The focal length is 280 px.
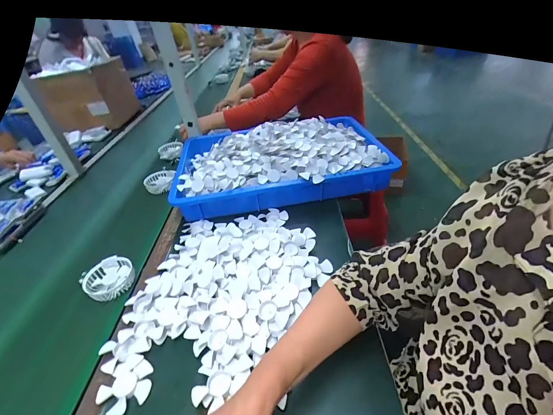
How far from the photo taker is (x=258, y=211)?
0.70 m

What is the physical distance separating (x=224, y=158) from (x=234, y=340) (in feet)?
1.55

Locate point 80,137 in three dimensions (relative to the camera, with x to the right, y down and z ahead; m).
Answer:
(-0.819, -0.291, 1.156)

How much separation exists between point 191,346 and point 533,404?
1.315 feet

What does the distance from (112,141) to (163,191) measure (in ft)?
1.90

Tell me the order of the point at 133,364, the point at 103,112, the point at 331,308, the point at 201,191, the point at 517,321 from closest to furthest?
the point at 517,321, the point at 331,308, the point at 133,364, the point at 201,191, the point at 103,112

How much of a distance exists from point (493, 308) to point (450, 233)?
0.07m

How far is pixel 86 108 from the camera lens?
1.26 metres

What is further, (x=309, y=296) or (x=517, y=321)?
(x=309, y=296)

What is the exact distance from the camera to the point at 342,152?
0.71m

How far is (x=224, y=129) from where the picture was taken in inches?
42.73

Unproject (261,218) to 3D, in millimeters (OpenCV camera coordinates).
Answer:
(-35, 26, 669)

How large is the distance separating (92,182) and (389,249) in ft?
3.82

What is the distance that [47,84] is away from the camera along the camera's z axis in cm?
116.4

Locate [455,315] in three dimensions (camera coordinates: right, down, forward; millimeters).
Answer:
(165, 99, 254)

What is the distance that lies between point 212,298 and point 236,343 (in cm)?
9.7

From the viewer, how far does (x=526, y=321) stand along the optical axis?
8.13 inches

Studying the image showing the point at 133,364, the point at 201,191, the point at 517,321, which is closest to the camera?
the point at 517,321

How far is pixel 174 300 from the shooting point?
48.9 centimetres

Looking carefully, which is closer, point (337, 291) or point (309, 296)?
point (337, 291)

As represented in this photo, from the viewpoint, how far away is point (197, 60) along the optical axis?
7.800 feet

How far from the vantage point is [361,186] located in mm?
685

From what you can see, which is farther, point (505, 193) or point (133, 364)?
point (133, 364)
